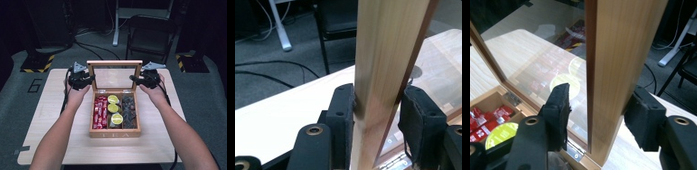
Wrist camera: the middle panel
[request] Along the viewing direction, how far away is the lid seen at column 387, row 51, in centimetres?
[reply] About 7.4 cm
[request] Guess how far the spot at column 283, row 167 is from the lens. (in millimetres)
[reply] About 66 mm
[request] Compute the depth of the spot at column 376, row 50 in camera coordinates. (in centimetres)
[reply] About 7.2 cm
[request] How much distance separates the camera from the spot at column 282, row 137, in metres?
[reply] About 0.333 m
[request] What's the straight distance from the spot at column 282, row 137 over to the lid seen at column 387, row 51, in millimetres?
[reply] About 305 mm
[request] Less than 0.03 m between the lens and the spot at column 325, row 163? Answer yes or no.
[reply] No
